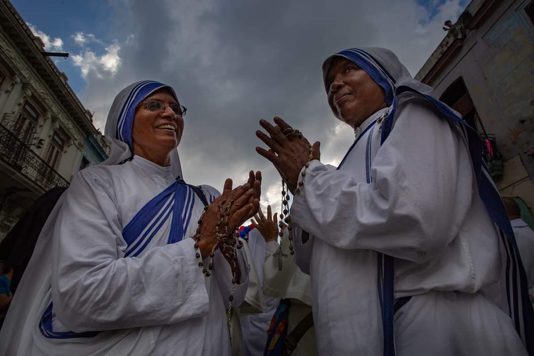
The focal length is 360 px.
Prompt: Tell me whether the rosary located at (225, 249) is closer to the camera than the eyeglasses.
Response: Yes.

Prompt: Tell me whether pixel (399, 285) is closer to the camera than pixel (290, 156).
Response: Yes.

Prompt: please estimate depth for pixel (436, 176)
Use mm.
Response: 565 millimetres.

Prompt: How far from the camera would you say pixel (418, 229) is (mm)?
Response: 534 millimetres.

